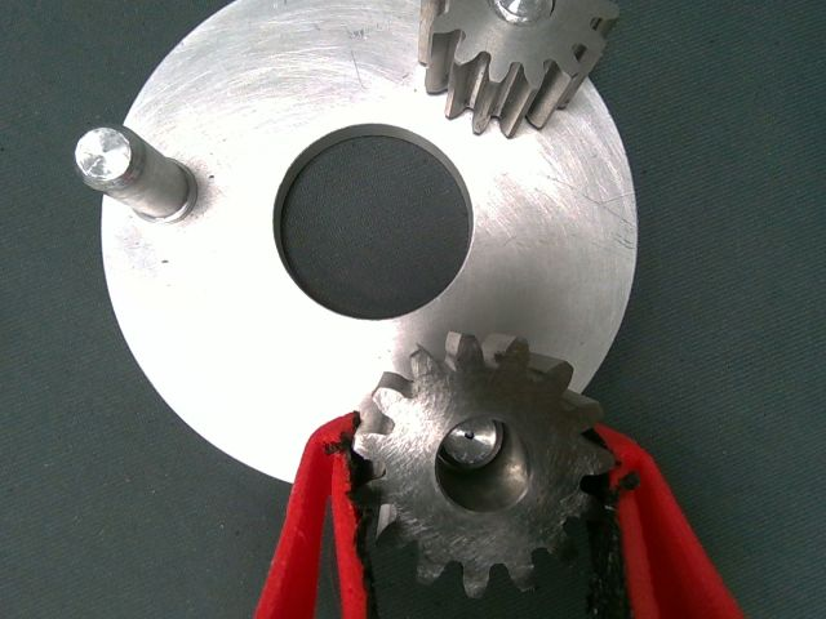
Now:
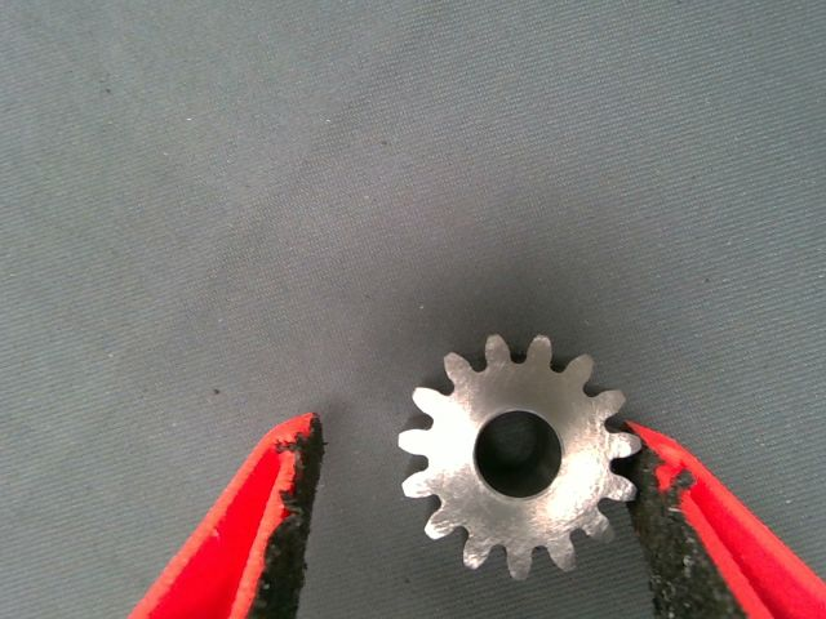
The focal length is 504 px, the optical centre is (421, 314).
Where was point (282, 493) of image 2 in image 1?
on the gripper
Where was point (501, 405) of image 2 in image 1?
moved
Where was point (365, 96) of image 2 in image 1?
out of view
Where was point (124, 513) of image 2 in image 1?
out of view
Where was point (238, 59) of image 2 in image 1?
out of view
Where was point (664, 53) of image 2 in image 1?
out of view
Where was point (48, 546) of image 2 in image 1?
out of view
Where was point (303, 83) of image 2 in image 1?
out of view
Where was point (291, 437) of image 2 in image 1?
on the gripper
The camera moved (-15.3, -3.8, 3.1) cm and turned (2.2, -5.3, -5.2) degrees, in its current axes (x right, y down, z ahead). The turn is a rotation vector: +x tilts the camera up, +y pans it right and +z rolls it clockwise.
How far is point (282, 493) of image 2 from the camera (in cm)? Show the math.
Match in image 1: it moves with the camera, so can't triangulate
Depth by eye ≈ 7.4 cm
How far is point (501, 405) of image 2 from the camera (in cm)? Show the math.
Match in image 1: it moved, so can't triangulate
Depth by eye ≈ 9.4 cm
